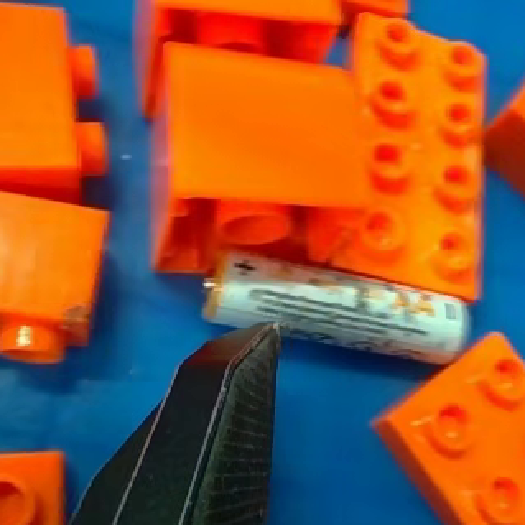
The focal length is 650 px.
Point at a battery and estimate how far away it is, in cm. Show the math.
Pixel: (326, 306)
Edges: (206, 282), (466, 334)
Apparent span = sqrt((466 - 206)**2 + (334 - 282)**2) = 265 px
Actual span ~ 5.0 cm
Distance from the camera = focal length * actual span / apparent span = 650 * 5.0 / 265 = 12.3 cm
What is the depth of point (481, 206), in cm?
15.2
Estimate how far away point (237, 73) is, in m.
0.105
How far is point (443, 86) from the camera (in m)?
0.147
